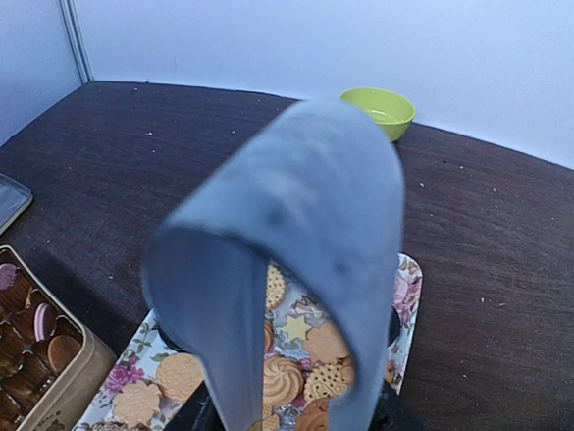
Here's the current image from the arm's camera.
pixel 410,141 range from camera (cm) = 47.2
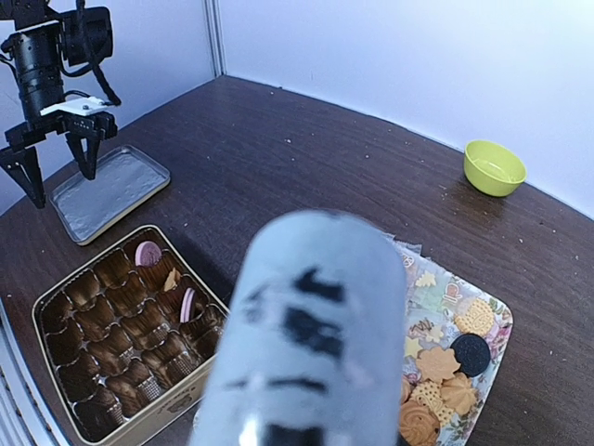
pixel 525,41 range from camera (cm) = 35.6
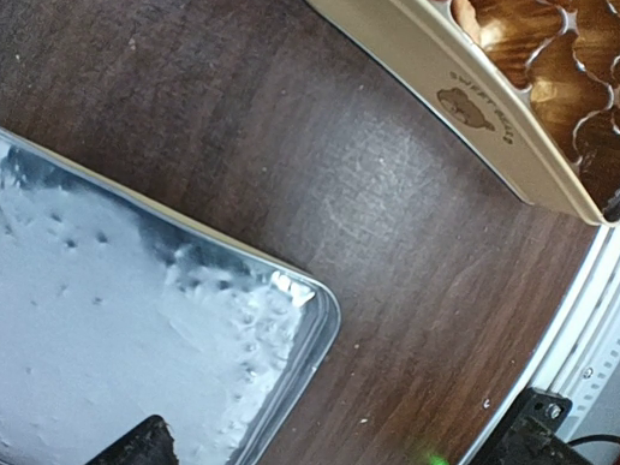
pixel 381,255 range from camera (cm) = 18.5
